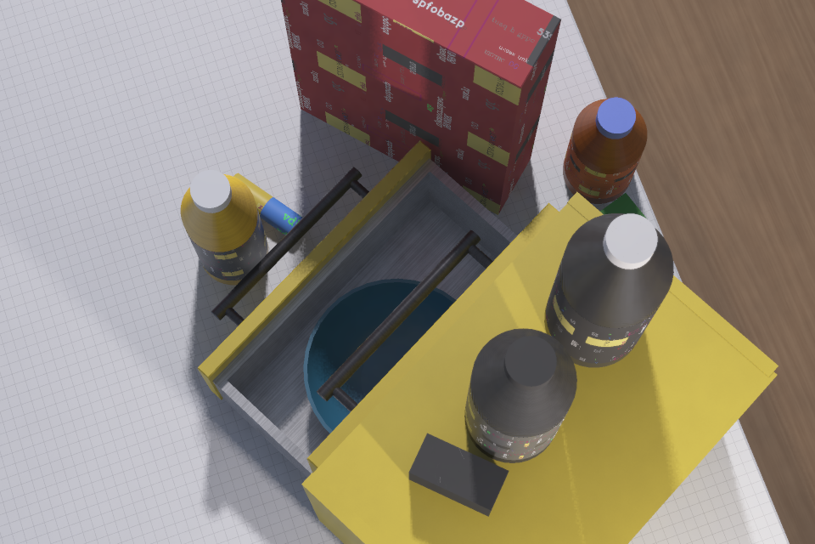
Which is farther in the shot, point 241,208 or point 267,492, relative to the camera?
point 267,492

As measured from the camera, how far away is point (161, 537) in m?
1.337

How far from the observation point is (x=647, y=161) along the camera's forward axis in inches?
81.94

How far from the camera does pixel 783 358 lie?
2.016m

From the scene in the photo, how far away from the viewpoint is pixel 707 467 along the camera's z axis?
1.350 metres

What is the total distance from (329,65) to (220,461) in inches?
13.27

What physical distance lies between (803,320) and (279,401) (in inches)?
35.52

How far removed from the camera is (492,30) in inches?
44.39

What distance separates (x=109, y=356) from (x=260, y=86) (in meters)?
0.269

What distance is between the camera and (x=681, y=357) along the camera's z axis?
1144 millimetres

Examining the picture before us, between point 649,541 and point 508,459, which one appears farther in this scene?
point 649,541

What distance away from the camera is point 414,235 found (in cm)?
138.7

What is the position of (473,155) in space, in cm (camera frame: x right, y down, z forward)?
(5.2, -9.2, 129.6)

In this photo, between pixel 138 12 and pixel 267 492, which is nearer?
pixel 267 492

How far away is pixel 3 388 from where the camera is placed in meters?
1.368

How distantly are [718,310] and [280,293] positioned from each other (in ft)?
2.934

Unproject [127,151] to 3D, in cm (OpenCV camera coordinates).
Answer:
(-24.2, -10.4, 142.1)
